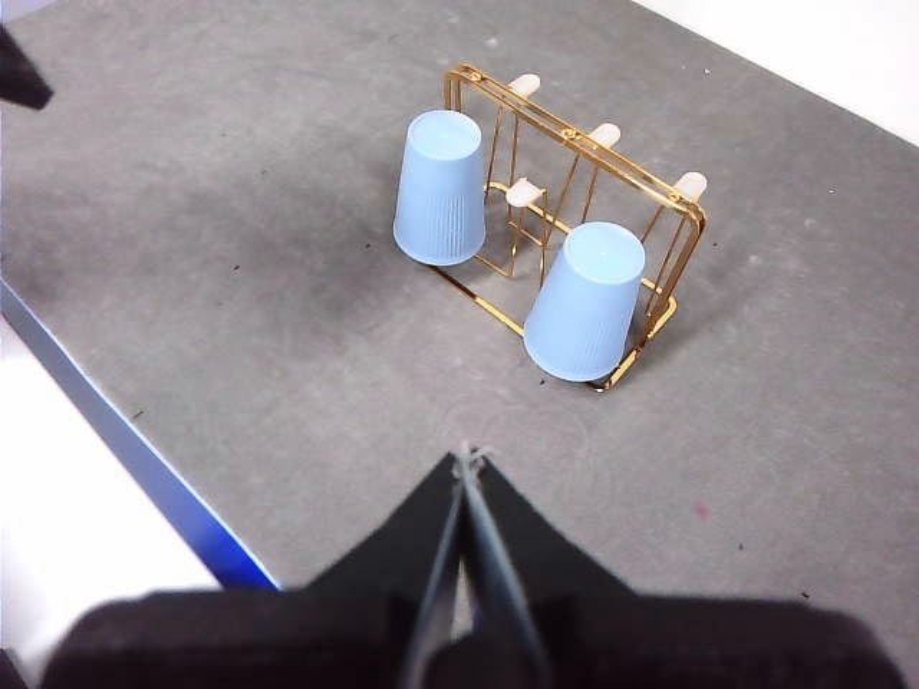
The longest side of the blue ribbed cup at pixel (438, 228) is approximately 128 mm.
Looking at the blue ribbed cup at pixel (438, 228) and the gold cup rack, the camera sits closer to the gold cup rack.
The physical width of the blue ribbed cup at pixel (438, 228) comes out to 67 mm.
